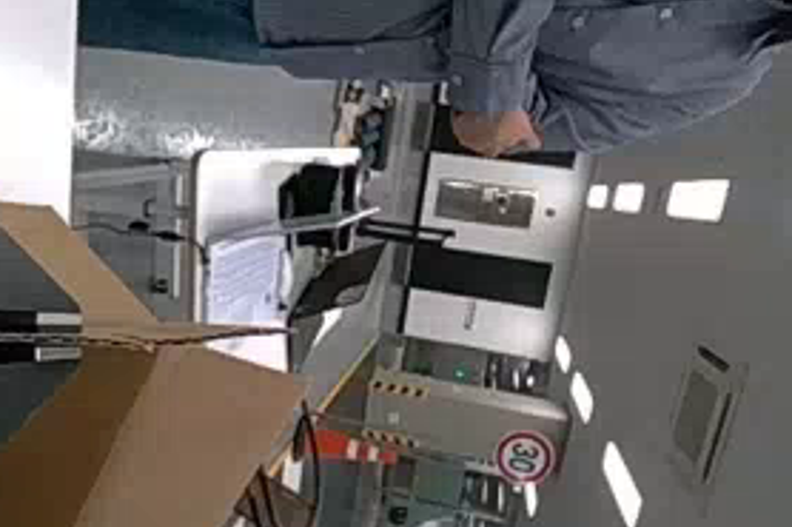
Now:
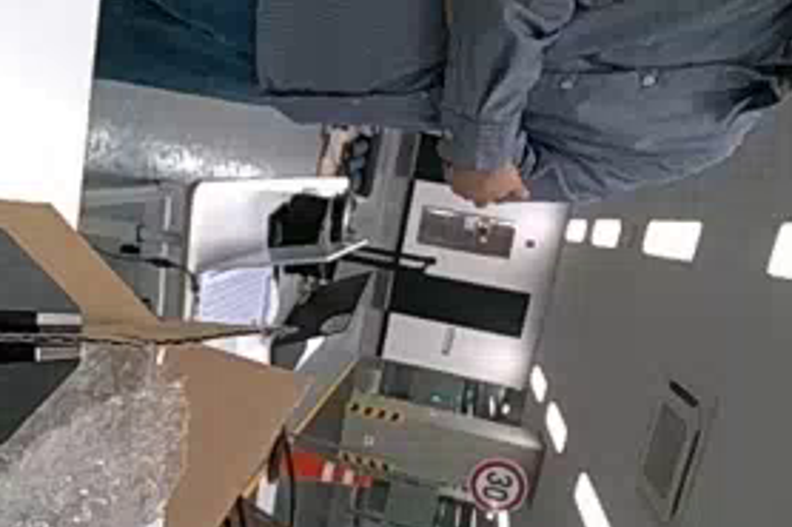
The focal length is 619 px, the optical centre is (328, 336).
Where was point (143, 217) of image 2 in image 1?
[154, 194]
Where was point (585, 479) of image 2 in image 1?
[613, 449]
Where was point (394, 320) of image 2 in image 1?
[414, 296]
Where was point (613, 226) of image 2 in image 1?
[636, 190]
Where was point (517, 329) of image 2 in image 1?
[539, 300]
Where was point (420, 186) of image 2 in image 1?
[436, 158]
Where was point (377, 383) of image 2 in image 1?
[399, 359]
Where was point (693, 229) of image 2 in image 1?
[720, 188]
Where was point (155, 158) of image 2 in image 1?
[164, 138]
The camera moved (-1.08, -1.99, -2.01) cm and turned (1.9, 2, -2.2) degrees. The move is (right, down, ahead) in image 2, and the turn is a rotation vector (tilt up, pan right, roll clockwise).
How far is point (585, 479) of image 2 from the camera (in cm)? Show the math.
In image 1: (613, 449)
Lens distortion: small
With the camera's turn undone = (613, 449) rotated by (-1.9, -2, 2.2) degrees = (584, 479)
Disparity in x = 584 - 585 = -1 px, too small to triangulate
Estimated depth ~ 565.4 cm
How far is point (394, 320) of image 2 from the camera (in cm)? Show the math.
In image 1: (414, 296)
Lens distortion: small
With the camera's turn undone = (414, 296) rotated by (-1.9, -2, 2.2) degrees = (393, 320)
Disparity in x = 393 - 394 = -1 px, too small to triangulate
Estimated depth ~ 1024.3 cm
